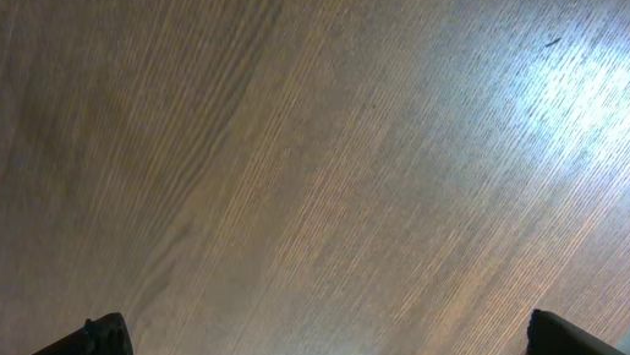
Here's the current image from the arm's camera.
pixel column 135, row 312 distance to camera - 0.324m
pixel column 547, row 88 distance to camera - 0.270m
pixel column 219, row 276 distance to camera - 0.314m
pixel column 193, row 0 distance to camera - 0.253m
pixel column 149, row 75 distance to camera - 0.266m
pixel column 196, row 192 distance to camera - 0.292m
